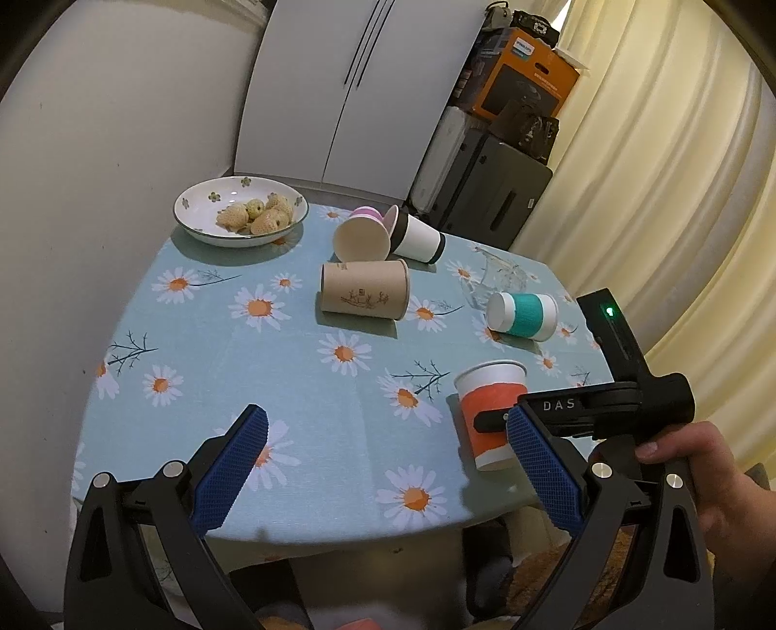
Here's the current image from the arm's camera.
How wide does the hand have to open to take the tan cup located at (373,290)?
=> 5.6 cm
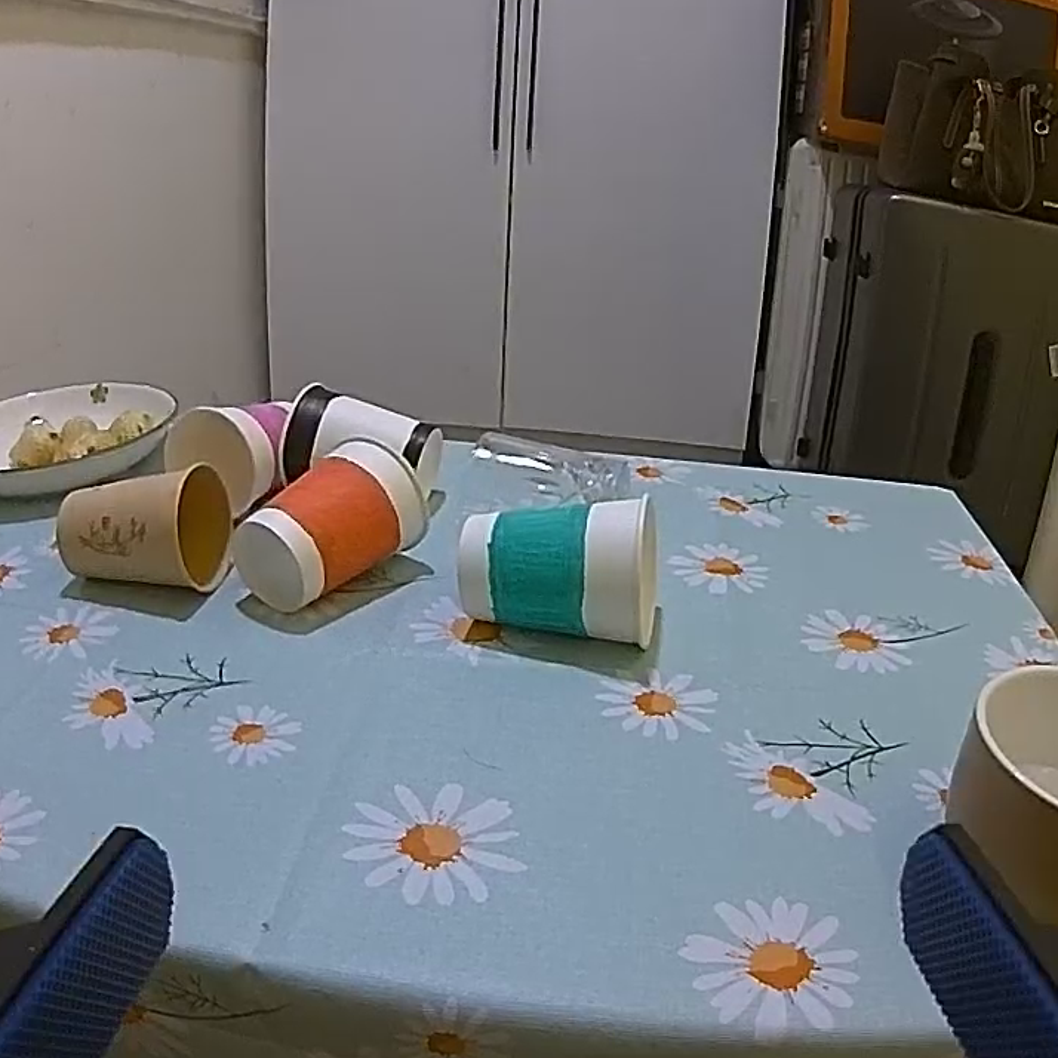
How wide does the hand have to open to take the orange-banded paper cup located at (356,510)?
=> 6.0 cm
